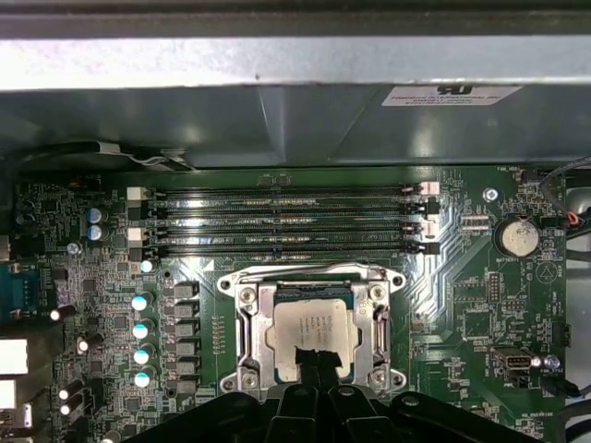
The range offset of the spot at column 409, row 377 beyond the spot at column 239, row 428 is 4.2in.
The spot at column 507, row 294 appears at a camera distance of 8.1in.
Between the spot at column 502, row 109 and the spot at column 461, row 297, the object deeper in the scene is the spot at column 461, row 297.
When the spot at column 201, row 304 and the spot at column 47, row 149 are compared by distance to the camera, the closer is the spot at column 47, row 149.
